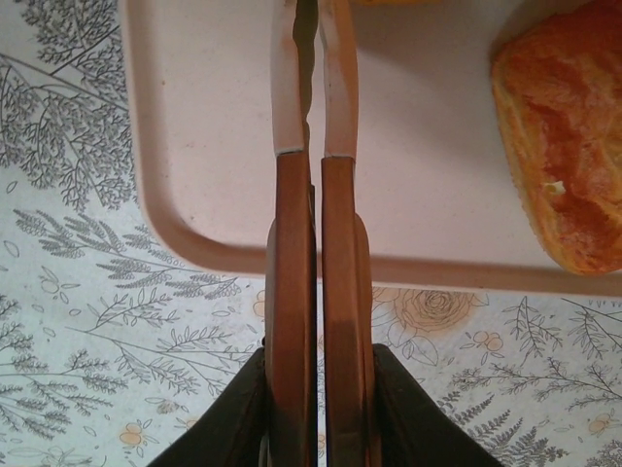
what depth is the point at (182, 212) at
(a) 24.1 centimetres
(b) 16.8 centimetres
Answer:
b
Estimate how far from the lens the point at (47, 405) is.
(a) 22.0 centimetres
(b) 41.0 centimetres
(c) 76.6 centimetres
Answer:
a
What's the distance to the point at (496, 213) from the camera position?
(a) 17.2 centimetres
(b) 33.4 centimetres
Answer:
a
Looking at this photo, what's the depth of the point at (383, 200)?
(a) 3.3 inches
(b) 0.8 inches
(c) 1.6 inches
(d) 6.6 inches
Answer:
d
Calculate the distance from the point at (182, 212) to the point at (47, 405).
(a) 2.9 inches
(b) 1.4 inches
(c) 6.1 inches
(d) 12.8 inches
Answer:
c
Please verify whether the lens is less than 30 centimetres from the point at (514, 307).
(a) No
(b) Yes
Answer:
b
